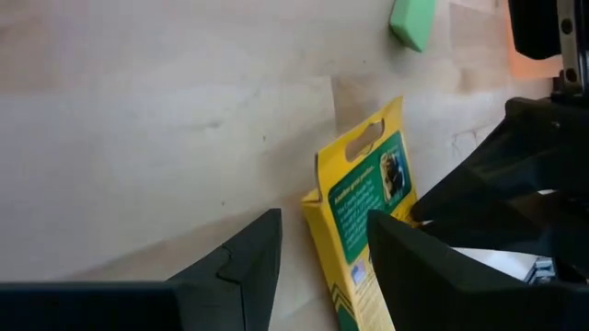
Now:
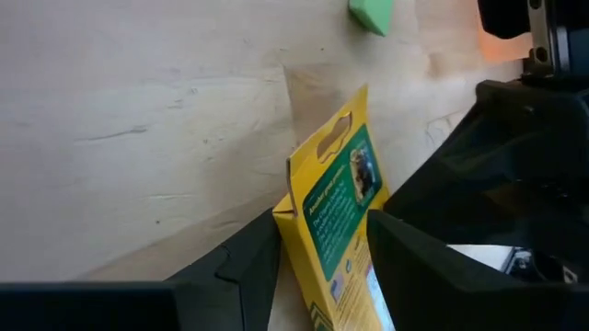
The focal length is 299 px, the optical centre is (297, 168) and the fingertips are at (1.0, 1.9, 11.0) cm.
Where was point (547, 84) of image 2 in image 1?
[575, 102]
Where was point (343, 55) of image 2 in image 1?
[382, 68]
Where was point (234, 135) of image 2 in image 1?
[287, 134]
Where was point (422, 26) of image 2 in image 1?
[456, 43]
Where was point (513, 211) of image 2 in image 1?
[537, 223]
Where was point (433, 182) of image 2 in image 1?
[460, 190]
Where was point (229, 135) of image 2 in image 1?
[283, 133]
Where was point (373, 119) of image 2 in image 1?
[406, 127]
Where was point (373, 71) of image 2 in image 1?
[408, 83]
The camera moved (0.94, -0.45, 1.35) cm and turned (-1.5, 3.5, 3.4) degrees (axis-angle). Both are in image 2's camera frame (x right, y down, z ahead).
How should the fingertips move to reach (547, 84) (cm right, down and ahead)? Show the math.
Match in image 1: (575, 102)
Lens distortion: small
Corrected for the turn = (575, 102) rotated by (1.5, -3.5, -3.4) degrees = (540, 82)
Shift in x = 540 - 547 = -7 px, too small to triangulate
Depth ~ 12.2 cm
Right of the camera ~ 10.4 cm
Down from the camera ~ -3.5 cm
Offset = (right, down, depth) - fingertips = (10.4, -3.5, 12.2) - (1.0, 1.9, 11.0) = (9.4, -5.4, 1.2) cm
Is that point where the fingertips would close? no
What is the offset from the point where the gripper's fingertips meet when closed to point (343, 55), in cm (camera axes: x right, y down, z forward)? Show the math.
Match in image 1: (382, 68)
Lens distortion: small
Corrected for the turn = (382, 68) rotated by (1.5, -3.5, -3.4) degrees = (357, 56)
Shift in x = 357 - 343 = 14 px
Pixels from centre = 357 - 297 = 60 px
Depth = (focal length * move right - pixels from centre * move ahead) / shift = (299 * 0.94 - 60 * 1.35) / 14 = (281.06 - 81) / 14 = 200.06 / 14 = 14.3 cm
Right of the camera = (x - centre x) * depth / focal length = (343 - 297) * 14.3 / 299 = 2.2 cm
Down from the camera = (y - centre y) * depth / focal length = (55 - 168) * 14.3 / 299 = -5.4 cm
Offset = (right, down, depth) - fingertips = (2.2, -5.4, 14.3) - (1.0, 1.9, 11.0) = (1.2, -7.3, 3.3) cm
Is that point where the fingertips would close? no
